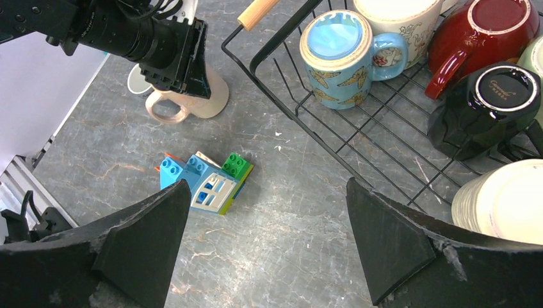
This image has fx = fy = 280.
Between the black mug at (487, 109) and the dish rack at (368, 125), my fingertips are closest to the black mug.
